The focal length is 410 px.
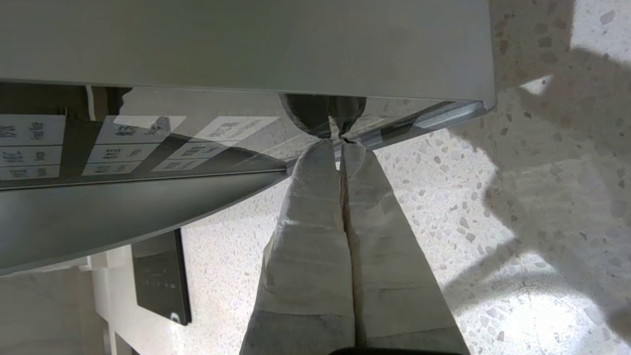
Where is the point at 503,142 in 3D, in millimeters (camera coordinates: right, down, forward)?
(61, -12, 135)

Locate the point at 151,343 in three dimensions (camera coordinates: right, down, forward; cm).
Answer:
(-25.5, 25.7, 61.3)

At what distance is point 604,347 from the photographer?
0.384ft

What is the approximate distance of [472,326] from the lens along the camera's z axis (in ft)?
0.496

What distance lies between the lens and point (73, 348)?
1.363 meters

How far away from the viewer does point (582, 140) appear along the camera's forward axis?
0.382 feet

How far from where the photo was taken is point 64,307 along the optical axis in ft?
4.386

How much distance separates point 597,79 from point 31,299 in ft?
5.338

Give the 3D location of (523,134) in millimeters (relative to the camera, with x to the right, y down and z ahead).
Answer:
(65, -14, 130)

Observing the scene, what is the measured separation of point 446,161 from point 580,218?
1.86 inches

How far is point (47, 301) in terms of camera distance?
4.326 feet

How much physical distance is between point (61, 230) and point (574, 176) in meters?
0.157

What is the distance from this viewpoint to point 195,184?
0.498 ft

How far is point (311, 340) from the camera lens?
2.77 inches

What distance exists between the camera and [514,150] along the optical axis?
0.132 metres

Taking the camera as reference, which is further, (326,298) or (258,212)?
(258,212)

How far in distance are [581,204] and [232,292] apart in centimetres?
26.9

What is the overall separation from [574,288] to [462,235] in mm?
39

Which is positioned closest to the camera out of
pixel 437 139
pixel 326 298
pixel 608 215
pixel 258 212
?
pixel 326 298

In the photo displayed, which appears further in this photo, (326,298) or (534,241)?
(534,241)

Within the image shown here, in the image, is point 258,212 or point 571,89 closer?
point 571,89

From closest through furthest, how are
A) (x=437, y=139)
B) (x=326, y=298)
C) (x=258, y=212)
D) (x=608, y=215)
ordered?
(x=326, y=298) < (x=608, y=215) < (x=437, y=139) < (x=258, y=212)
